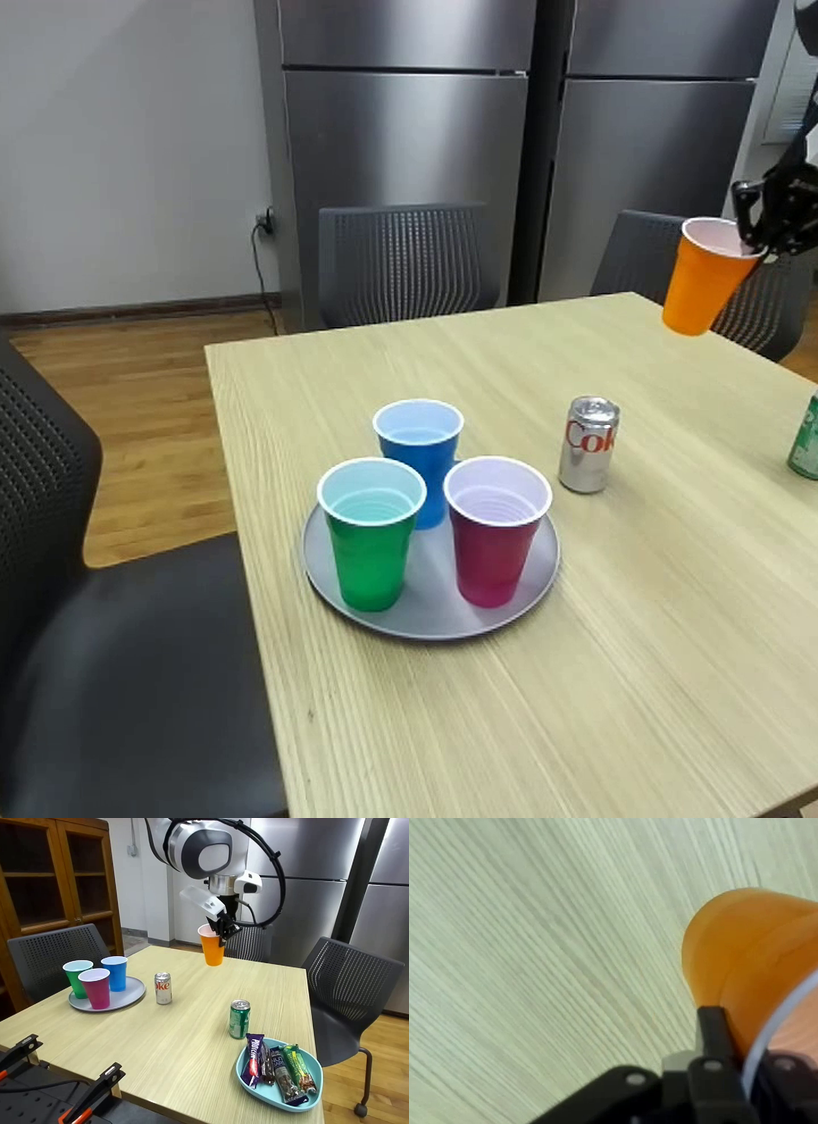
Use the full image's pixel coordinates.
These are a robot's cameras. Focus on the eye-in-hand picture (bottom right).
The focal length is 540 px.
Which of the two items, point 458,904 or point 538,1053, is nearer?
point 458,904

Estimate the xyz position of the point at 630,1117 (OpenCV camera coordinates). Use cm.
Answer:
(0.4, 3.1, 11.3)

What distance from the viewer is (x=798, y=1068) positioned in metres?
0.125

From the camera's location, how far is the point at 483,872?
368mm

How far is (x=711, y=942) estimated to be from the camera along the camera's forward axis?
0.205 m

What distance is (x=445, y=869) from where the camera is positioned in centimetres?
36.1

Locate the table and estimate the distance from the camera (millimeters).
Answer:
[479, 969], 407 millimeters

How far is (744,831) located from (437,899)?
22.3 centimetres

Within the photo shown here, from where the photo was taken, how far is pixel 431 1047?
432 mm

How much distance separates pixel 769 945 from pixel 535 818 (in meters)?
0.239

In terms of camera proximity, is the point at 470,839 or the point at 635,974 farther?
the point at 635,974

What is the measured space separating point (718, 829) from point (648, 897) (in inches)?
2.75

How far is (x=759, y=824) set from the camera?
395mm

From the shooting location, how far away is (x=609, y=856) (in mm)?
383

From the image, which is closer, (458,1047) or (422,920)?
(422,920)

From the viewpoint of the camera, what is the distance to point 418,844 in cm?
35.0

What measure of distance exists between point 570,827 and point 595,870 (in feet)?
0.119

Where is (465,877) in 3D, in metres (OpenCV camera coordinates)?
(-0.099, -0.062, 0.367)
